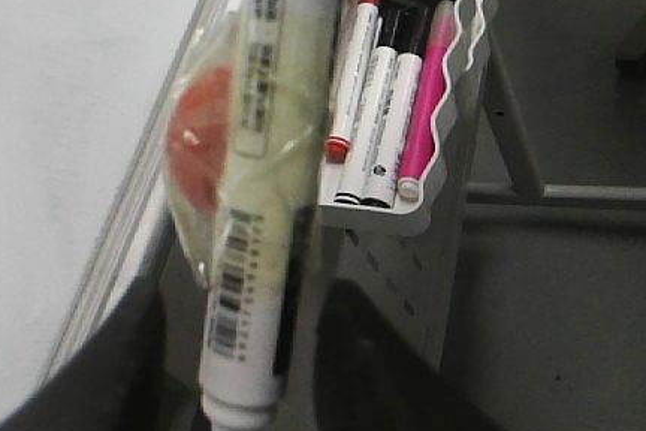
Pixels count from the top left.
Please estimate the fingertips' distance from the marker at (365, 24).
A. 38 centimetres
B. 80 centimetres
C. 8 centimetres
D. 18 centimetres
A
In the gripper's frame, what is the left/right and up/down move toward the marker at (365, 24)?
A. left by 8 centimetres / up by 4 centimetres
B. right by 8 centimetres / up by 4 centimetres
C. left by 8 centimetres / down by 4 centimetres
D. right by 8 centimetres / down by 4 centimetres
D
